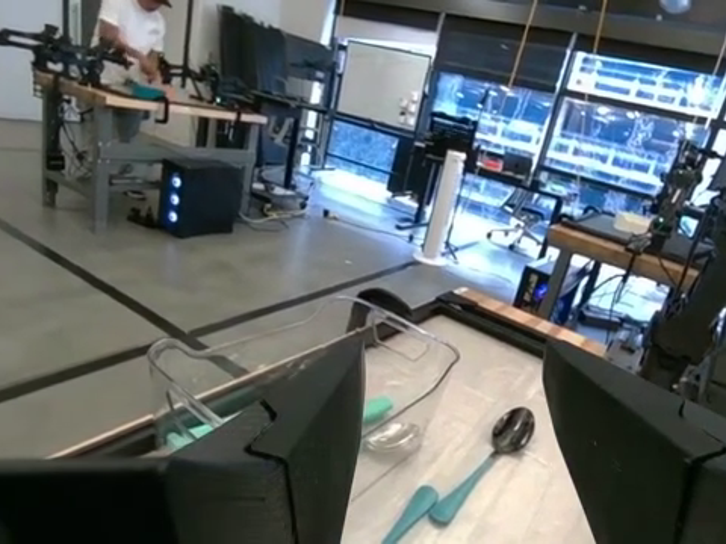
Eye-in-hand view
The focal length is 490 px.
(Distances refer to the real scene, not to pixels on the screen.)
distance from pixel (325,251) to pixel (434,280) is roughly 83 cm
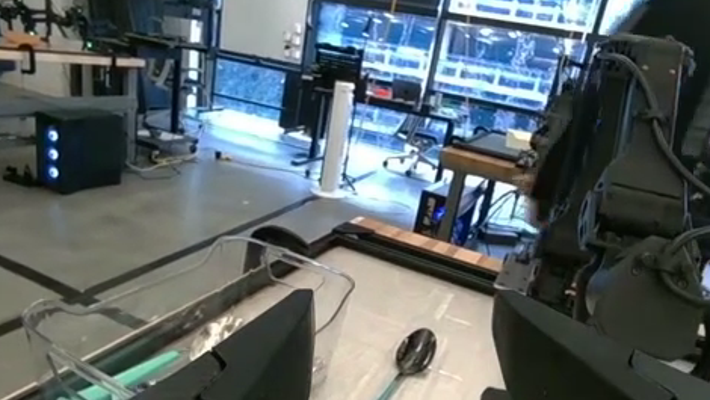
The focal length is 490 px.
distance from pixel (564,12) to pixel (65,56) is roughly 382 cm
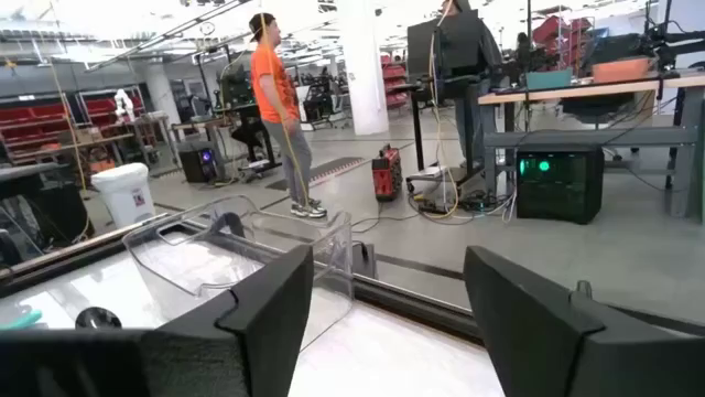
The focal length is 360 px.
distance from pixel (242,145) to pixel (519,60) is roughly 397 cm
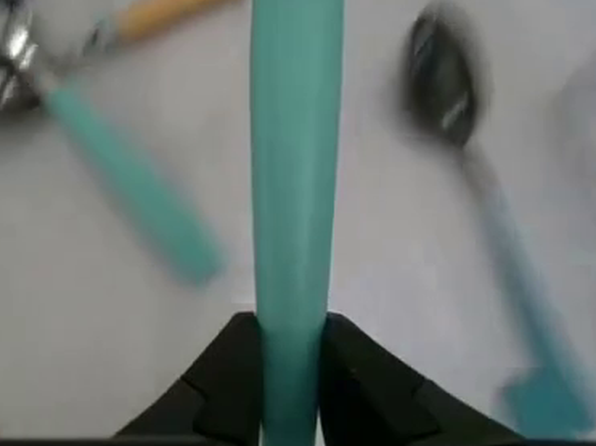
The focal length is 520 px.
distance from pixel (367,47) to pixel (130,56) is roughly 12 cm
